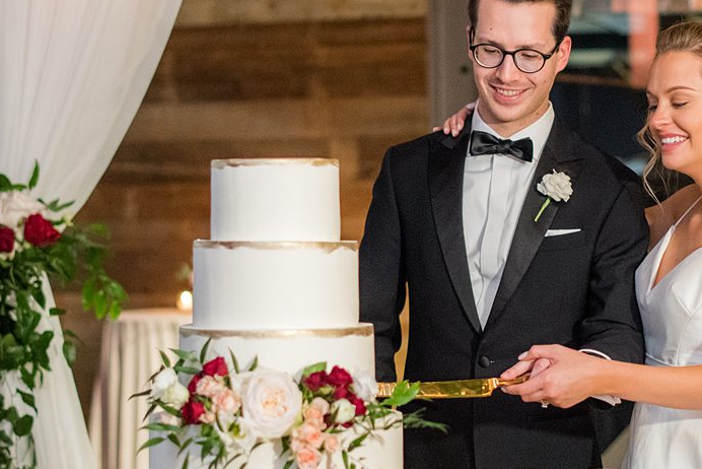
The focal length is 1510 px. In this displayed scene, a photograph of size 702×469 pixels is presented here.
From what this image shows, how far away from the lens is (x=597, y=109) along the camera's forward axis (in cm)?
551

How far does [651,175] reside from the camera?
376 centimetres

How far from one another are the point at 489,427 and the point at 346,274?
668 millimetres

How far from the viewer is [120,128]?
12.4ft

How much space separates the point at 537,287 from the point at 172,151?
3497mm

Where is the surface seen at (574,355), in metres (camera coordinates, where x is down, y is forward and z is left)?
(0.19, 2.38, -0.35)

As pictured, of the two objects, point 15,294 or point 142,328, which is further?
point 142,328

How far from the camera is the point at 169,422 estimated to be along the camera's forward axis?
2.03m

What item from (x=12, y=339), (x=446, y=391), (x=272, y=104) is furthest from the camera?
(x=272, y=104)

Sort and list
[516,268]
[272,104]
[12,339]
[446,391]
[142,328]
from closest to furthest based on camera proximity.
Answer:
[446,391] → [516,268] → [12,339] → [142,328] → [272,104]

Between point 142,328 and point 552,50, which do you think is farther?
point 142,328

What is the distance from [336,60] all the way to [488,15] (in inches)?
127

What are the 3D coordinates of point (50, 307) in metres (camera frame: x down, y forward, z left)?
(0.18, 3.78, 0.74)

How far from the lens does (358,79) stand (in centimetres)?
579

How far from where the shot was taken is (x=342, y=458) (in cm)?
202

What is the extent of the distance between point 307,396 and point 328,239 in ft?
0.81

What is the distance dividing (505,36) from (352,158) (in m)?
3.16

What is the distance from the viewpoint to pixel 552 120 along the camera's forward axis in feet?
9.19

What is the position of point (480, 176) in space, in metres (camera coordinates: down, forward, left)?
(-0.11, 2.82, -0.24)

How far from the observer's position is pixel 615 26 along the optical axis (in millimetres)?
5483

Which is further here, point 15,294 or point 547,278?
point 15,294

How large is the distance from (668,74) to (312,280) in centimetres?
104

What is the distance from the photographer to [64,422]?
3.80 metres
